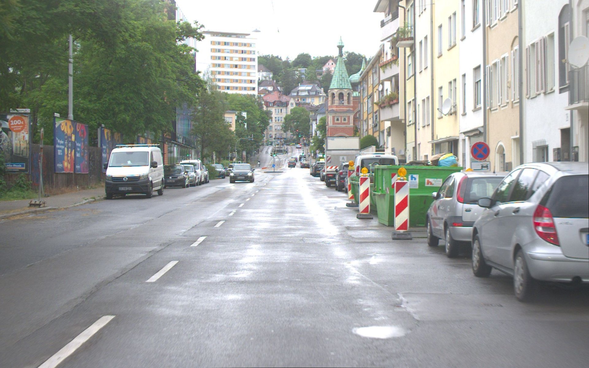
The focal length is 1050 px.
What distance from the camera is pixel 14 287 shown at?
512 inches

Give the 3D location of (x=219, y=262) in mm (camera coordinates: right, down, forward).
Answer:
(-1100, 1233, 15763)

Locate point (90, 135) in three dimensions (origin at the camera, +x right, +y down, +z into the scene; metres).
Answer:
(-10.41, -2.28, 54.03)

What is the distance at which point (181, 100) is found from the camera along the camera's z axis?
2591 inches

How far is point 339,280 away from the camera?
1392 cm

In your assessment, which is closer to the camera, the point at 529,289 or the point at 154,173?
the point at 529,289

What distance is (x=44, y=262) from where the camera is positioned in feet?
52.6

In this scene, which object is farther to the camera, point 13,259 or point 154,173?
point 154,173

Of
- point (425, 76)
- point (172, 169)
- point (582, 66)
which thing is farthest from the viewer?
point (425, 76)

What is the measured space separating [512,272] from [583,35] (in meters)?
16.6

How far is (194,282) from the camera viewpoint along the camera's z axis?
43.8ft

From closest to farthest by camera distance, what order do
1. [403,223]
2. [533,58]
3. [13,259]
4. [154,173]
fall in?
1. [13,259]
2. [403,223]
3. [533,58]
4. [154,173]

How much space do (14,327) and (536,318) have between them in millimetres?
5137

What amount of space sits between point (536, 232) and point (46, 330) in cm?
541

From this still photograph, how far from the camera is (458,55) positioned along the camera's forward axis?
163 ft

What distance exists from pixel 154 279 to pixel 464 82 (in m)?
36.9

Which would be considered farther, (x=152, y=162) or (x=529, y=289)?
(x=152, y=162)

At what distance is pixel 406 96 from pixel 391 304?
61110 mm

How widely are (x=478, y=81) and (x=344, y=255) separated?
28.6 meters

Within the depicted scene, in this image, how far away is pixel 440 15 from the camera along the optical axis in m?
54.7

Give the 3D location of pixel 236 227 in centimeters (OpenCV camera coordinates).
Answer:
(-125, 104, 2355)

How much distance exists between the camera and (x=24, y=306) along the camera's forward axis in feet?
36.7

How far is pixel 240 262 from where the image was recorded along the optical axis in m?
15.9
